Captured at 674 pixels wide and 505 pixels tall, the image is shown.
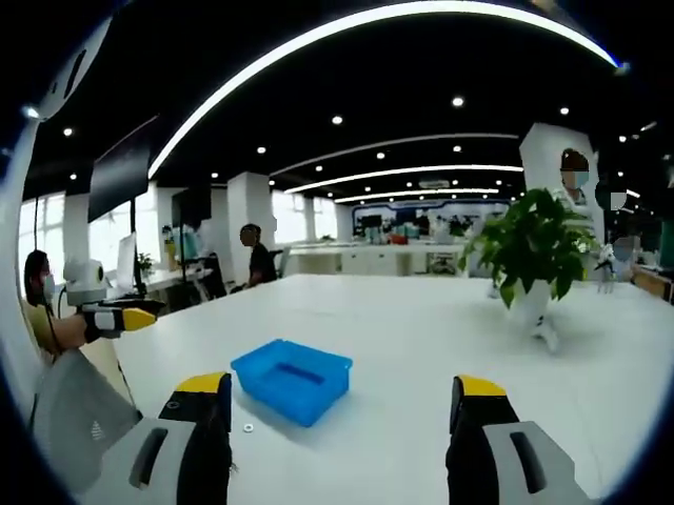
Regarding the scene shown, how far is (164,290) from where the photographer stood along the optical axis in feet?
7.12

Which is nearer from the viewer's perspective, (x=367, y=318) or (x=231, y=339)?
(x=231, y=339)

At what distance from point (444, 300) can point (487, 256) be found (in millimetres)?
269

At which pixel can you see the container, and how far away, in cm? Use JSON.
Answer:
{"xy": [292, 379], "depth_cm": 34.6}

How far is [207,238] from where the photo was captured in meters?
2.40

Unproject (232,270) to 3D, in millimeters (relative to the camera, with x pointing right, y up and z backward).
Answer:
(-2389, -46, -4528)

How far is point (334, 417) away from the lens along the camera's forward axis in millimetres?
258

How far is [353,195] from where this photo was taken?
211.16 inches

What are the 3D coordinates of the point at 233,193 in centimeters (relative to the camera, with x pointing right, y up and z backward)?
(-210.2, 149.3, -384.2)

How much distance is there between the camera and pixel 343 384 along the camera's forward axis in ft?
0.99

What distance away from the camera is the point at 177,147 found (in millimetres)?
2419

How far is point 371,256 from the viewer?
2848 millimetres

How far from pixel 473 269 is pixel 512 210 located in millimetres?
1607

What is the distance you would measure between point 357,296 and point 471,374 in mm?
574

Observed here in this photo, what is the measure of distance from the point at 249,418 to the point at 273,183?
5.42 meters

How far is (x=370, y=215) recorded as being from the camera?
5586 mm

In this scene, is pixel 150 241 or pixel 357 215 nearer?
pixel 150 241

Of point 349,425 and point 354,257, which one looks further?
point 354,257
